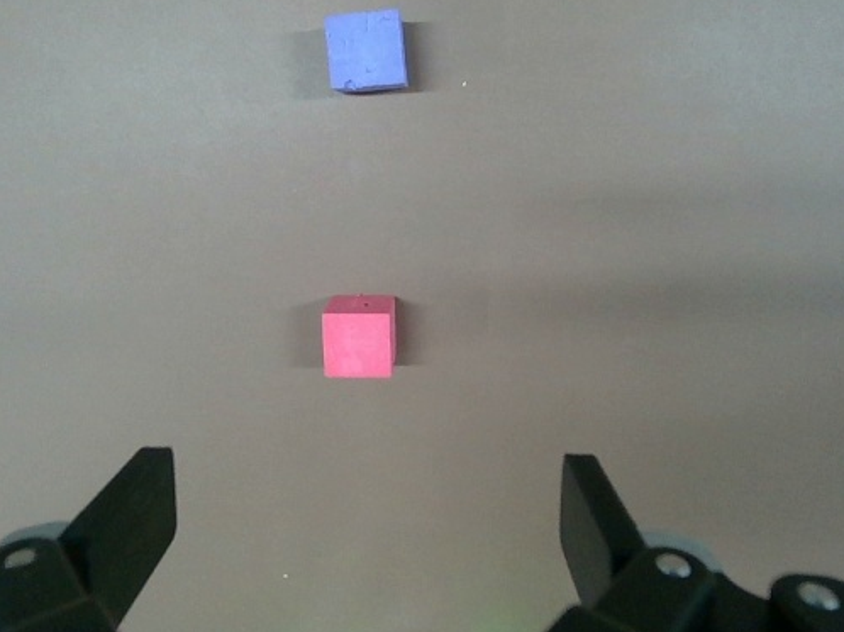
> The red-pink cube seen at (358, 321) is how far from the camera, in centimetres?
approximately 57.5 centimetres
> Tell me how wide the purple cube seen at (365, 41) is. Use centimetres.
approximately 6.2 centimetres
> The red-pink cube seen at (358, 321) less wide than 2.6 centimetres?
no
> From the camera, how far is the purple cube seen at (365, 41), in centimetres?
approximately 53.2 centimetres
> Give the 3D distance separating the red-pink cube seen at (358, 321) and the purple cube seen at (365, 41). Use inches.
approximately 9.3 inches
